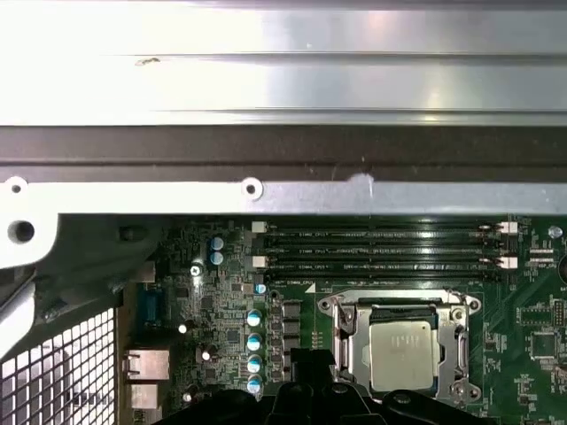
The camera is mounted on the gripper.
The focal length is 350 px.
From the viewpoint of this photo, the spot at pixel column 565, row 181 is 7.3 cm away.
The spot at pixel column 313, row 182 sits 7.3 cm from the camera.
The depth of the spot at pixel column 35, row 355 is 12.7 cm.
